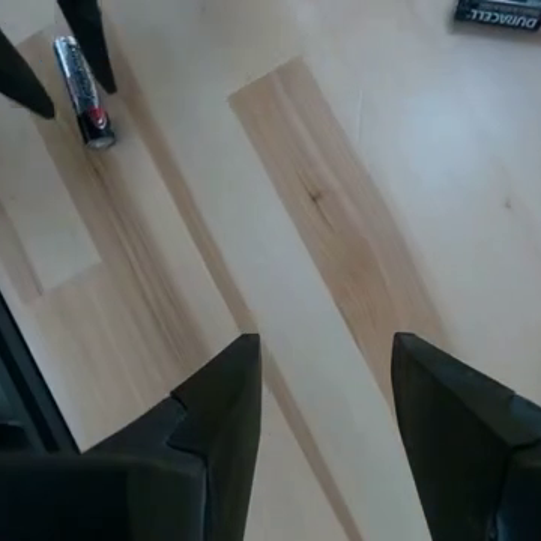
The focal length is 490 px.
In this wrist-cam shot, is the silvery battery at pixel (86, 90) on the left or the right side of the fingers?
Left.
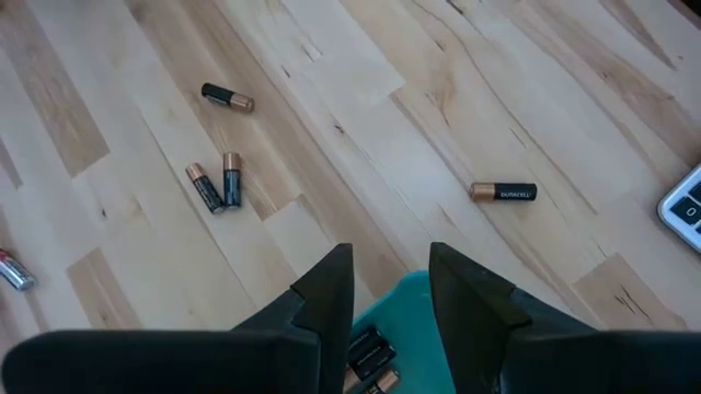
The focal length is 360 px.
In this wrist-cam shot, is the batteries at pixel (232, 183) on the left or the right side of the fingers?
Left.
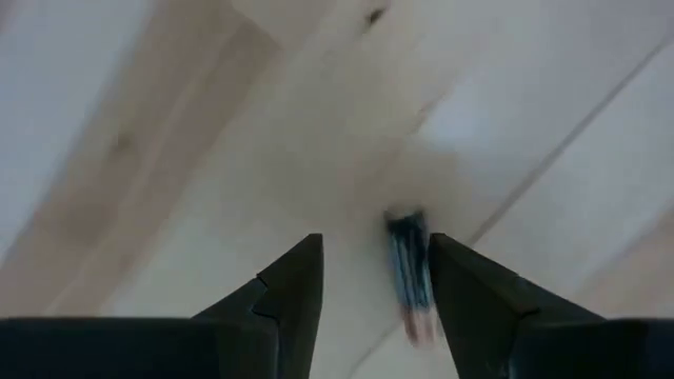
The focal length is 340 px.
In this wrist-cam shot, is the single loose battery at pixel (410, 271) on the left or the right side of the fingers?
Right.
